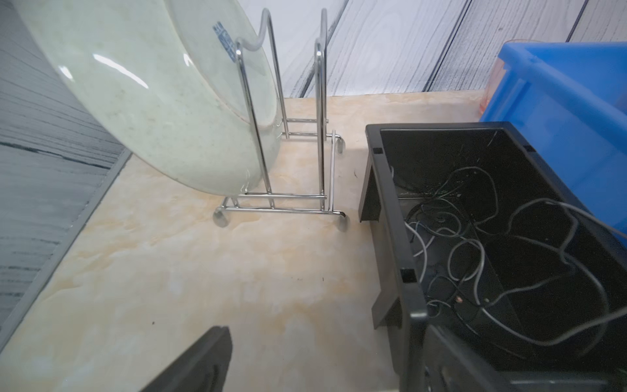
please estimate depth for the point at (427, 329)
0.090 meters
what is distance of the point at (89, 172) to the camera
0.270 meters
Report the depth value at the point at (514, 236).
0.166 meters
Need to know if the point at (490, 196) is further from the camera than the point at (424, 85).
nope
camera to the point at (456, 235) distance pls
0.198 meters
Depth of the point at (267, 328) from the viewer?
0.158 meters
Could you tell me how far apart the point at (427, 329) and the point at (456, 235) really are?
0.135 meters
